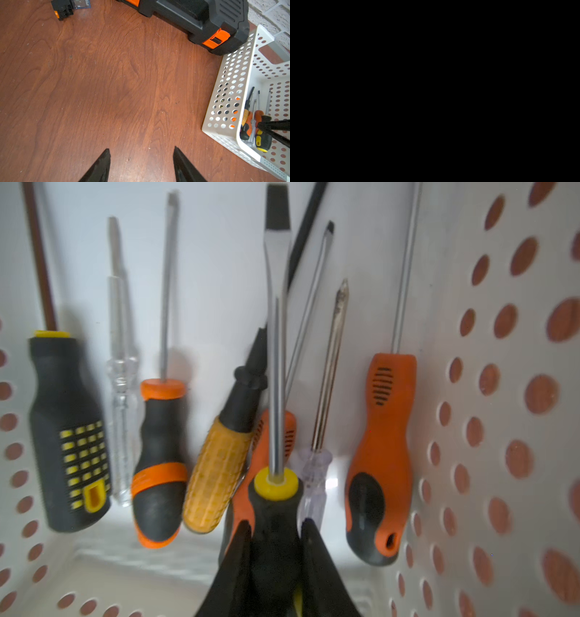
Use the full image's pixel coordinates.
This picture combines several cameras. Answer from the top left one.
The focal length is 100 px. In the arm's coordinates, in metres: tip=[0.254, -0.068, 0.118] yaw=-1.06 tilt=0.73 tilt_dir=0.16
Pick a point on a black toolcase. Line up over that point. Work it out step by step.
Black toolcase: pixel (196, 17)
Going straight down, the gripper lands at: (125, 133)
Offset right in the picture ≈ 0.161 m
Offset up in the picture ≈ 0.254 m
Picture right, in the arm's axes = (cos(yaw), sin(yaw)) = (cos(-1.06), sin(-1.06)) = (0.489, -0.872)
Picture up, in the arm's axes = (-sin(yaw), cos(yaw)) = (0.872, 0.489)
Move = offset right × picture right + offset up × picture up = 0.161 × (0.489, -0.872) + 0.254 × (0.872, 0.489) = (0.300, -0.016) m
Target = tip + move = (0.254, -0.068) + (0.300, -0.016) = (0.554, -0.084) m
Length of the move = √(0.300² + (-0.016)²) = 0.300 m
Lined up before the move (within 0.02 m)? 0.300 ≥ 0.02, so no
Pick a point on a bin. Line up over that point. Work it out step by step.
Bin: pixel (227, 88)
Going straight down, the gripper lands at: (125, 133)
Offset right in the picture ≈ 0.233 m
Offset up in the picture ≈ 0.089 m
Picture right, in the arm's axes = (cos(yaw), sin(yaw)) = (cos(-1.06), sin(-1.06)) = (0.489, -0.872)
Picture up, in the arm's axes = (-sin(yaw), cos(yaw)) = (0.872, 0.489)
Move = offset right × picture right + offset up × picture up = 0.233 × (0.489, -0.872) + 0.089 × (0.872, 0.489) = (0.192, -0.160) m
Target = tip + move = (0.254, -0.068) + (0.192, -0.160) = (0.446, -0.228) m
Length of the move = √(0.192² + (-0.160)²) = 0.250 m
Lined up before the move (within 0.02 m)? 0.250 ≥ 0.02, so no
